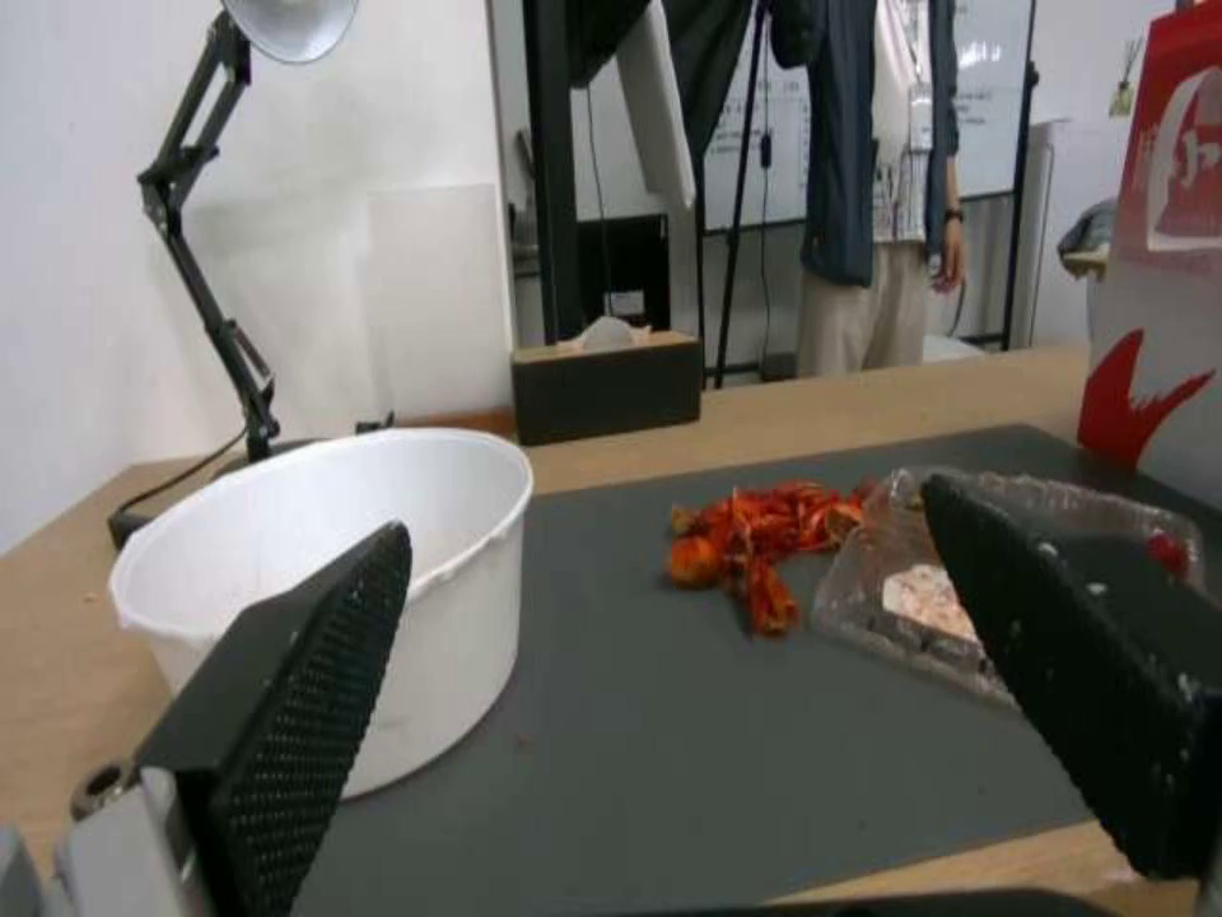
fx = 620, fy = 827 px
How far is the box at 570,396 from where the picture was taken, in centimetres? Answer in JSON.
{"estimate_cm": 74.1}

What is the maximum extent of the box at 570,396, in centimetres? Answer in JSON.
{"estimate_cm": 23.0}

